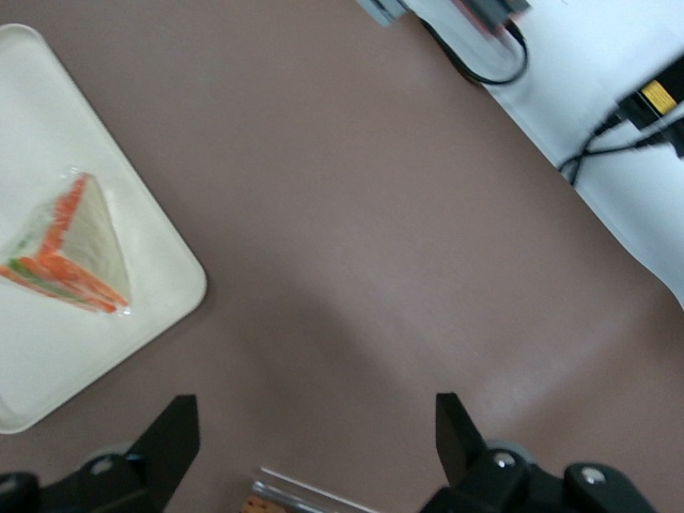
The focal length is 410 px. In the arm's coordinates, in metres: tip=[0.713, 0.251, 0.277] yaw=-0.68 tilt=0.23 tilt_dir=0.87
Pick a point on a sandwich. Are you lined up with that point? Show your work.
Sandwich: pixel (71, 251)
Going straight down, the gripper lands at: (339, 333)
Error right in the picture: about -0.231 m
Error up in the picture: about 0.082 m
Picture right, in the arm's axes = (cos(yaw), sin(yaw)) = (cos(-0.68), sin(-0.68)) = (0.778, -0.629)
Picture up, in the arm's axes = (-sin(yaw), cos(yaw)) = (0.629, 0.778)
Move = error right * picture right + error up * picture up = -0.231 * (0.778, -0.629) + 0.082 * (0.629, 0.778) = (-0.128, 0.209) m
Target = tip + move = (0.713, 0.251) + (-0.128, 0.209) = (0.585, 0.460) m
Distance to move = sqrt((-0.128)^2 + 0.209^2) = 0.245 m
Lined up (within 0.02 m)? 0.245 >= 0.02, so no
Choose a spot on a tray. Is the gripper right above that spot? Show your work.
Tray: pixel (42, 353)
Going straight down, the gripper lands at: (339, 333)
Error right in the picture: about -0.311 m
Error up in the picture: about -0.015 m
Picture right, in the arm's axes = (cos(yaw), sin(yaw)) = (cos(-0.68), sin(-0.68)) = (0.778, -0.629)
Picture up, in the arm's axes = (-sin(yaw), cos(yaw)) = (0.629, 0.778)
Move = error right * picture right + error up * picture up = -0.311 * (0.778, -0.629) + (-0.015) * (0.629, 0.778) = (-0.251, 0.184) m
Target = tip + move = (0.713, 0.251) + (-0.251, 0.184) = (0.462, 0.435) m
Distance to move = sqrt((-0.251)^2 + 0.184^2) = 0.311 m
Lined up (within 0.02 m)? 0.311 >= 0.02, so no
